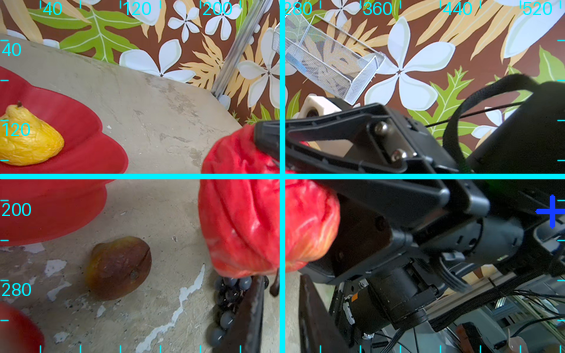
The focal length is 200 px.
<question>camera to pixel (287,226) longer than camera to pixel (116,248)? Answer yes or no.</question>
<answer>No.</answer>
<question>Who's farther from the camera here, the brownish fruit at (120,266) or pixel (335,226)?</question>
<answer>brownish fruit at (120,266)</answer>
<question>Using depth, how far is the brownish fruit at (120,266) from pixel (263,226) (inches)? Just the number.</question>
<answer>7.2</answer>
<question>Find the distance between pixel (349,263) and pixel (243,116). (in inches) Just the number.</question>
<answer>29.8</answer>
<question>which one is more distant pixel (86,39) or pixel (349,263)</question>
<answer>pixel (86,39)</answer>
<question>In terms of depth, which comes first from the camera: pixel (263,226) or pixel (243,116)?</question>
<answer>pixel (263,226)</answer>
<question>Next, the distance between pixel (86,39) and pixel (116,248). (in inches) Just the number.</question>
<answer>20.4</answer>
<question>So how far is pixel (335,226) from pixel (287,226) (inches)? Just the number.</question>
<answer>1.0</answer>
